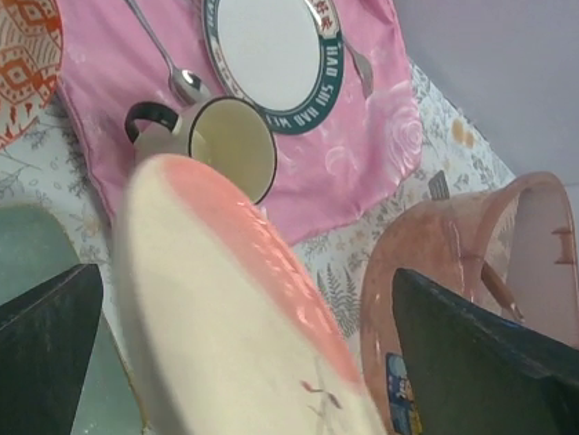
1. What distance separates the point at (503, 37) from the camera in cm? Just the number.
72.6
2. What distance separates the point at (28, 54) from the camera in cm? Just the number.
30.4
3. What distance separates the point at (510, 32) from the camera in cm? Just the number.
71.5
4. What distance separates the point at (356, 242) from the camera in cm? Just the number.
66.8
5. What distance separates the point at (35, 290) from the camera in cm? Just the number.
11.7
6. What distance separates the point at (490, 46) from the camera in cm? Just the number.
74.5
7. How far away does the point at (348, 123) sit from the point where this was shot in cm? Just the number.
65.1
